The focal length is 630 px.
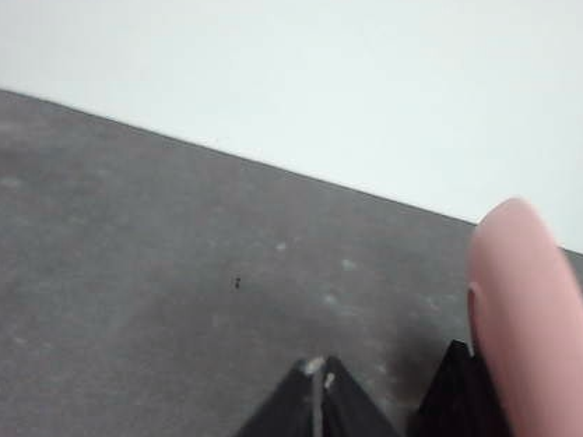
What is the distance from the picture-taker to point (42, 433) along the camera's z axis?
0.33 metres

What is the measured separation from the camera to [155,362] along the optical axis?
1.322ft

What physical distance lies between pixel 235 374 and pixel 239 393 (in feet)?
0.06

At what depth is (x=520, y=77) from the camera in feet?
2.26

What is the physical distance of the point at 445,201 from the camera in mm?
764

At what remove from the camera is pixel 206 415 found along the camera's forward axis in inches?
14.74

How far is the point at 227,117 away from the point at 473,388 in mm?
483

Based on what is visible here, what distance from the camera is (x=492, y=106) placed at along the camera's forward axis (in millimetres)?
706

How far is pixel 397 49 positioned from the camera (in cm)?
68.4

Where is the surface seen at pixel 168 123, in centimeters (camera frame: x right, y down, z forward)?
(-14.2, -11.0, 74.4)

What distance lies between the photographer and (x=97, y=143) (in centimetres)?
68.3

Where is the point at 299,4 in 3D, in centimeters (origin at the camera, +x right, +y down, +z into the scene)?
(0.9, -22.5, 67.2)

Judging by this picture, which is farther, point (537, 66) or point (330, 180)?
point (330, 180)

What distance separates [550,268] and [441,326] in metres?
0.29

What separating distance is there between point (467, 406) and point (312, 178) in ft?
1.52

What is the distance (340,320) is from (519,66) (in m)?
0.37

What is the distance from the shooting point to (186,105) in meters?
0.73

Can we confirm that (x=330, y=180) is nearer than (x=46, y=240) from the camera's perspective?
No

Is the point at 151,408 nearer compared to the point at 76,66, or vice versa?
the point at 151,408

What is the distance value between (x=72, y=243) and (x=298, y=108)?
32.1 cm

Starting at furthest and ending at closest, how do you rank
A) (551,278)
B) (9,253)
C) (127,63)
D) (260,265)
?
(127,63) > (260,265) > (9,253) > (551,278)

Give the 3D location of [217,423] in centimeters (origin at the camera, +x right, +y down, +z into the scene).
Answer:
(-4.3, 12.0, 37.1)

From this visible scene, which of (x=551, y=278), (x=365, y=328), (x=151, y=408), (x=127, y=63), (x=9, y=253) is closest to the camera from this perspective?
(x=551, y=278)
